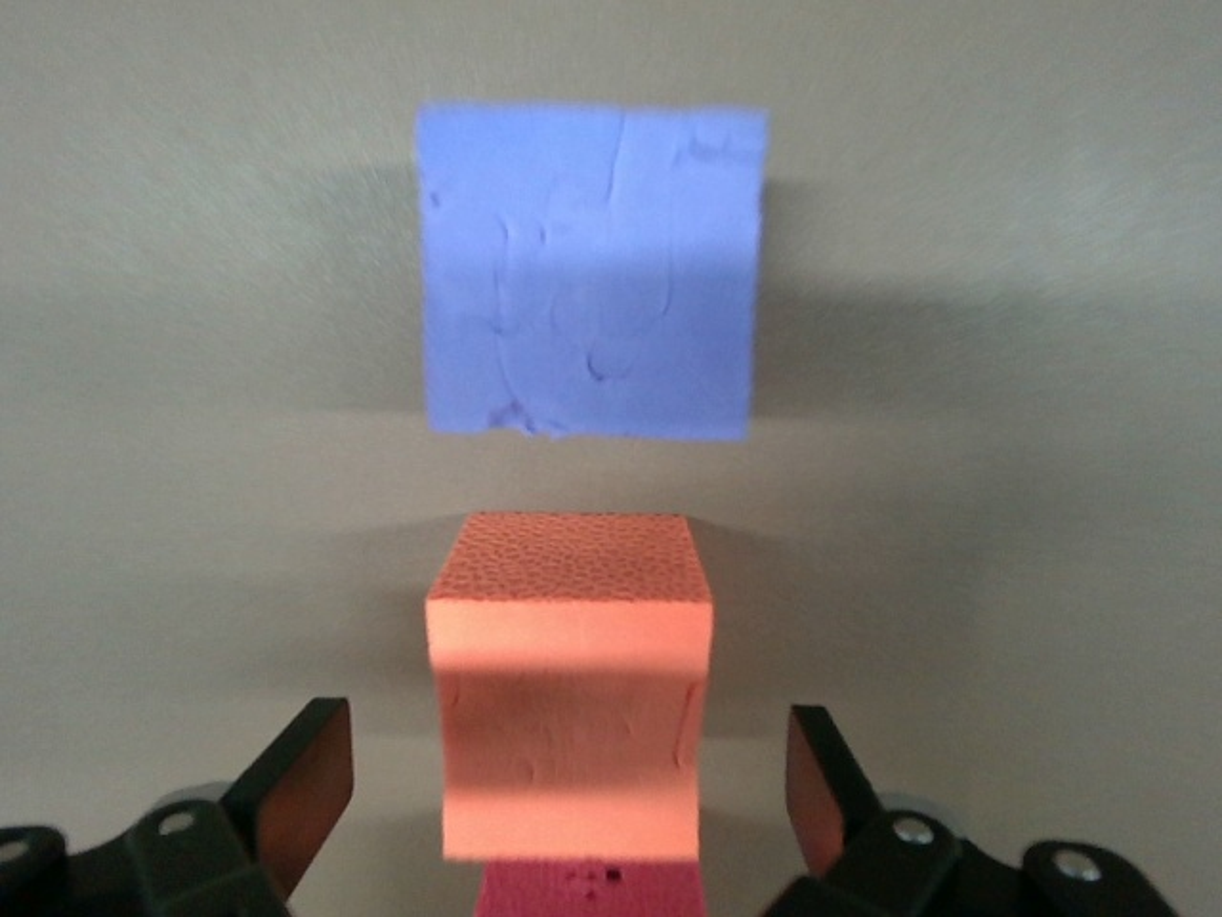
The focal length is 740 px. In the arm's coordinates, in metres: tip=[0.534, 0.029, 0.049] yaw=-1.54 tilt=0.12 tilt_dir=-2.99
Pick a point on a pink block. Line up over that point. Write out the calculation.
Pink block: at (562, 887)
Where the gripper would land: (570, 746)
Error right in the image ≈ -0.006 m
Error up in the image ≈ -0.058 m
Image right, in the arm's axes = (cos(yaw), sin(yaw)) = (cos(-1.54), sin(-1.54)) = (0.031, -1.000)
Image up, in the arm's axes = (-sin(yaw), cos(yaw)) = (1.000, 0.031)
Move = error right * image right + error up * image up = -0.006 * (0.031, -1.000) + (-0.058) * (1.000, 0.031) = (-0.058, 0.004) m
Goal = tip + move = (0.534, 0.029) + (-0.058, 0.004) = (0.476, 0.033) m
Length of the move = sqrt((-0.058)^2 + 0.004^2) = 0.058 m
Lined up before the move (within 0.02 m)? 0.058 >= 0.02, so no
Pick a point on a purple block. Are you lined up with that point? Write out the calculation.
Purple block: at (592, 234)
Where the gripper would land: (570, 746)
Error right in the image ≈ 0.007 m
Error up in the image ≈ 0.108 m
Image right, in the arm's axes = (cos(yaw), sin(yaw)) = (cos(-1.54), sin(-1.54)) = (0.031, -1.000)
Image up, in the arm's axes = (-sin(yaw), cos(yaw)) = (1.000, 0.031)
Move = error right * image right + error up * image up = 0.007 * (0.031, -1.000) + 0.108 * (1.000, 0.031) = (0.108, -0.004) m
Goal = tip + move = (0.534, 0.029) + (0.108, -0.004) = (0.642, 0.025) m
Length of the move = sqrt(0.108^2 + (-0.004)^2) = 0.108 m
Lined up (within 0.02 m)? 0.108 >= 0.02, so no
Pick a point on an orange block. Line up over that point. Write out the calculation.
Orange block: at (569, 621)
Where the gripper would land: (570, 746)
Error right in the image ≈ 0.001 m
Error up in the image ≈ 0.033 m
Image right, in the arm's axes = (cos(yaw), sin(yaw)) = (cos(-1.54), sin(-1.54)) = (0.031, -1.000)
Image up, in the arm's axes = (-sin(yaw), cos(yaw)) = (1.000, 0.031)
Move = error right * image right + error up * image up = 0.001 * (0.031, -1.000) + 0.033 * (1.000, 0.031) = (0.033, 0.000) m
Goal = tip + move = (0.534, 0.029) + (0.033, 0.000) = (0.567, 0.029) m
Length of the move = sqrt(0.033^2 + 0.000^2) = 0.033 m
Lined up before the move (within 0.02 m)? 0.033 >= 0.02, so no
